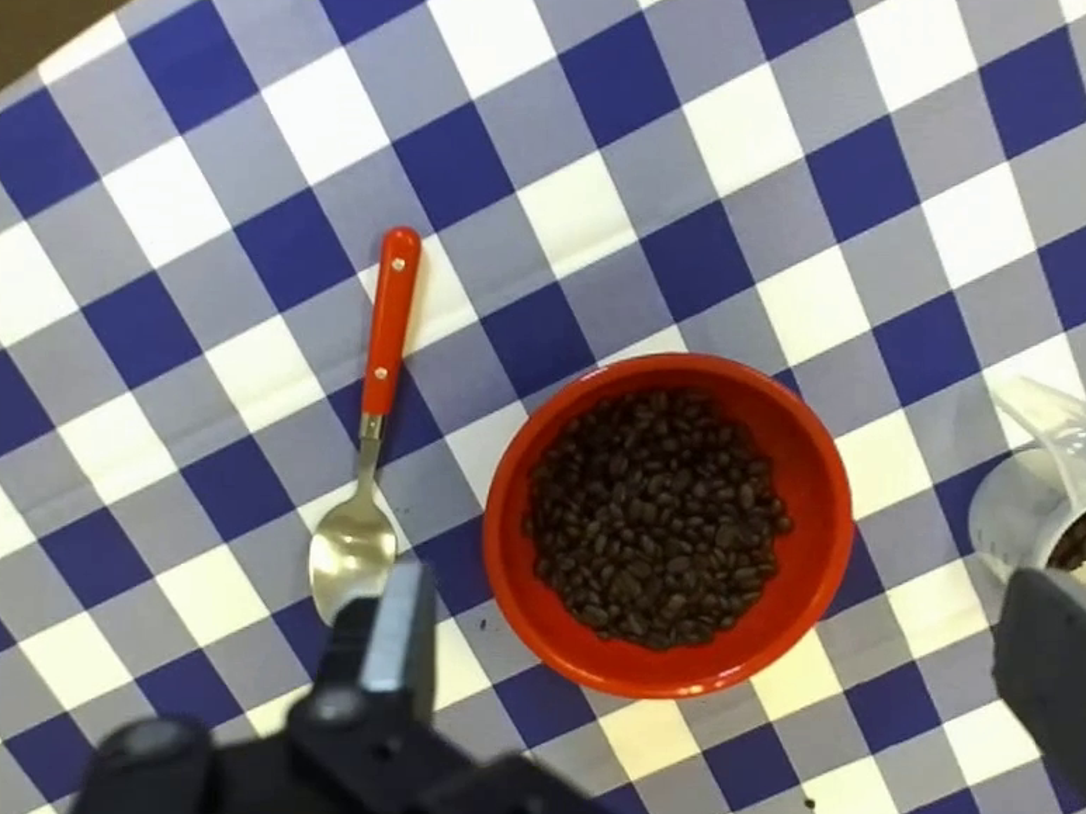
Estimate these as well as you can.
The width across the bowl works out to 7 in.
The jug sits 19 in from the camera.
